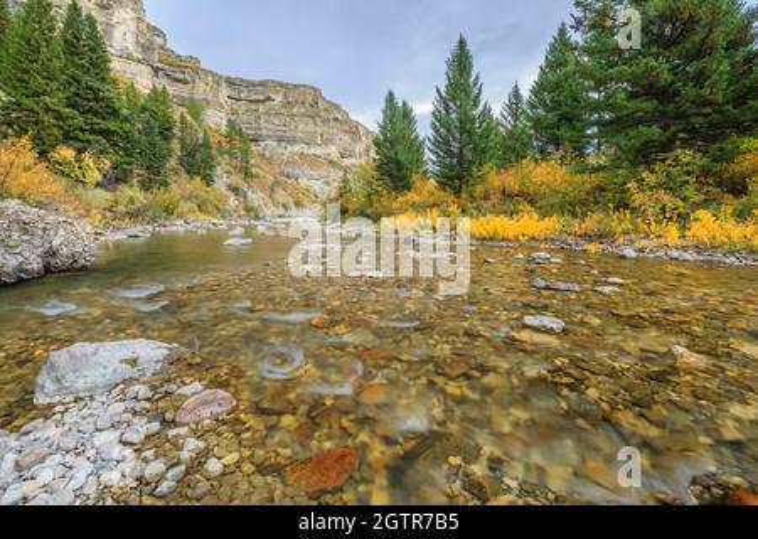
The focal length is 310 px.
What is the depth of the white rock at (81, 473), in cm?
135.9
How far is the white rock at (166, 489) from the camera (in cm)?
129.9
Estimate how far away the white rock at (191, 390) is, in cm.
207.3
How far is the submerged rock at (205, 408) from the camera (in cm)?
189.8
